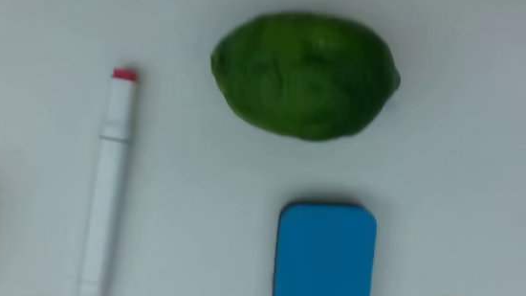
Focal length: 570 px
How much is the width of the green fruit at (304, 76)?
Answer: The green fruit at (304, 76) is roughly 5.5 cm across.
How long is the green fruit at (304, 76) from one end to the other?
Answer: End to end, the green fruit at (304, 76) spans about 8.6 cm.
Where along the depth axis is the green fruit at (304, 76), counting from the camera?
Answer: Relative to the camera, the green fruit at (304, 76) sits at a depth of 25.0 cm.
